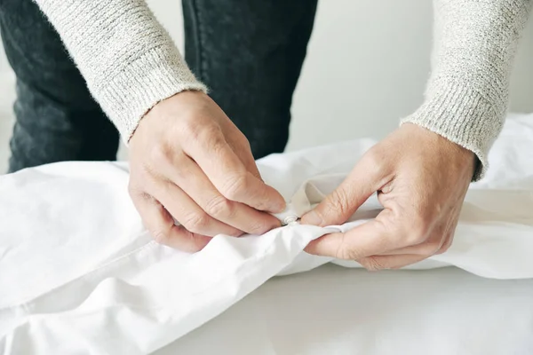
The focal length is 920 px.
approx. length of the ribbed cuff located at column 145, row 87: 8 cm.
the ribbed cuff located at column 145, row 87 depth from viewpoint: 81 cm.
